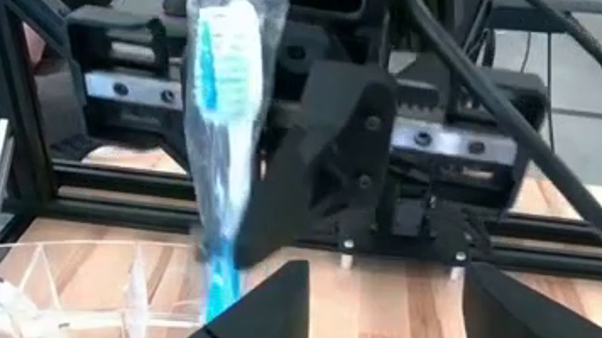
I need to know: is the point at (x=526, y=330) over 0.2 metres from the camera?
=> no
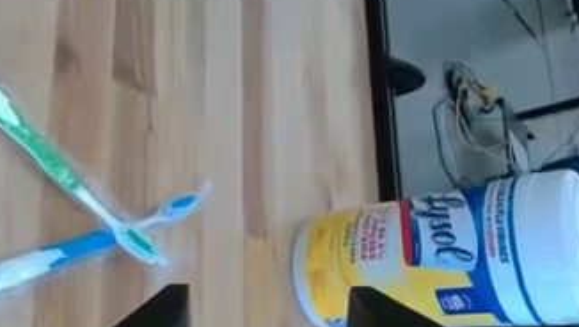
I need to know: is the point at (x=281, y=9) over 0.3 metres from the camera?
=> yes
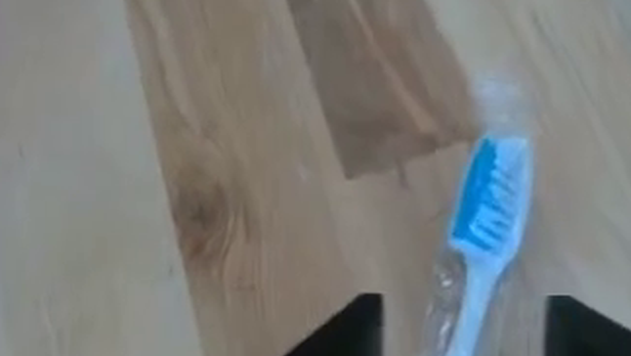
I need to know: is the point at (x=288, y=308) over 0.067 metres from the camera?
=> yes
